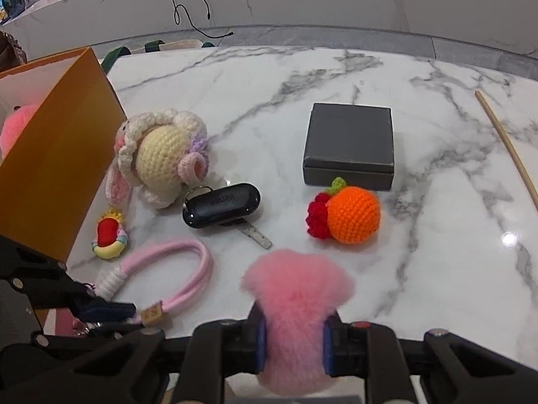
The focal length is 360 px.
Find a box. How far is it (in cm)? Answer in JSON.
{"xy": [350, 142], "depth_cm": 28.9}
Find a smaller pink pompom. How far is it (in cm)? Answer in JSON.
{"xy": [14, 124], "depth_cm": 32.0}
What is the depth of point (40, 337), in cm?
13.9
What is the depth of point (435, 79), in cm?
38.0
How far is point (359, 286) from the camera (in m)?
0.26
